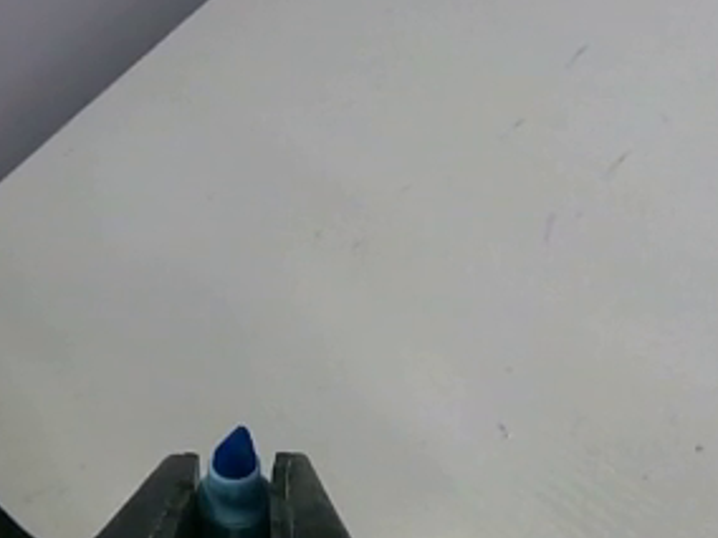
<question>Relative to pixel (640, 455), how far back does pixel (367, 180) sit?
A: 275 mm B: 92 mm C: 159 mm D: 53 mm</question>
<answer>C: 159 mm</answer>
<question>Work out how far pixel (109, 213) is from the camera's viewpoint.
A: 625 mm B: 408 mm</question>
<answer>A: 625 mm</answer>
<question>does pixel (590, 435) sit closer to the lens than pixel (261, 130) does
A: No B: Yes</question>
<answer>B: Yes</answer>
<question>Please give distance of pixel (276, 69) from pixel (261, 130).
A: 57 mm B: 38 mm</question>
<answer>A: 57 mm</answer>
